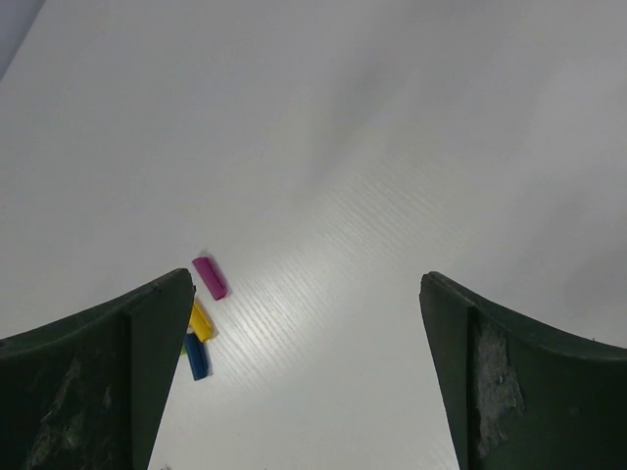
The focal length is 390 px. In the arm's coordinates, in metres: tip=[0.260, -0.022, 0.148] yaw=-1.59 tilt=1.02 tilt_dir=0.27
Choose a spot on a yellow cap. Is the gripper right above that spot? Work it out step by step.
Yellow cap: pixel (201, 323)
Where the gripper would land: (398, 269)
Gap right in the picture ≈ -0.170 m
Gap up in the picture ≈ -0.048 m
Picture right, in the arm's axes = (cos(yaw), sin(yaw)) = (cos(-1.59), sin(-1.59)) = (-0.019, -1.000)
Picture up, in the arm's axes = (-sin(yaw), cos(yaw)) = (1.000, -0.019)
Move = gap right * picture right + gap up * picture up = -0.170 * (-0.019, -1.000) + (-0.048) * (1.000, -0.019) = (-0.045, 0.171) m
Target = tip + move = (0.260, -0.022) + (-0.045, 0.171) = (0.215, 0.149) m
Length of the move = sqrt((-0.045)^2 + 0.171^2) = 0.177 m
Lined up (within 0.02 m)? 0.177 >= 0.02, so no
